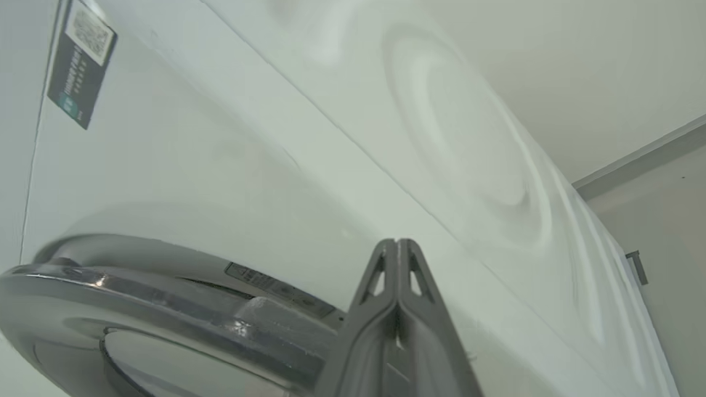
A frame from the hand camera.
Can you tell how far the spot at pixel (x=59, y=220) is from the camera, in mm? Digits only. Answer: 242
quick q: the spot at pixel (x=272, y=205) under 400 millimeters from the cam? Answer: yes
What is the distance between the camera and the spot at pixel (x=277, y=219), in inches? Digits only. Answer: 7.6
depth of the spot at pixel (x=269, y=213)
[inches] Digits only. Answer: 7.6
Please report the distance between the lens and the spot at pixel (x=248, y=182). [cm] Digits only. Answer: 18.5
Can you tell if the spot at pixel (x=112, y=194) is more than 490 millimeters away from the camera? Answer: no
